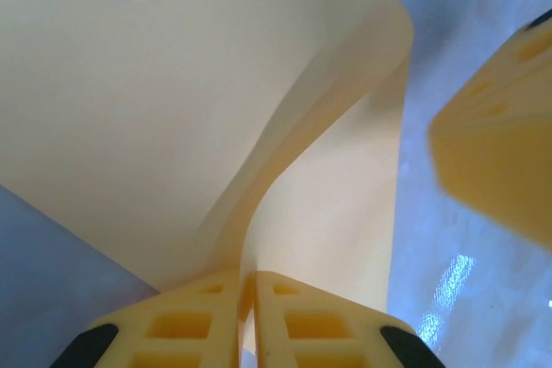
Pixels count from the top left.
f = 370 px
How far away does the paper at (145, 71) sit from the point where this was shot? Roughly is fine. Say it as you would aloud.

eight centimetres

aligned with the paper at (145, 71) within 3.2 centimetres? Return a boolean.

false

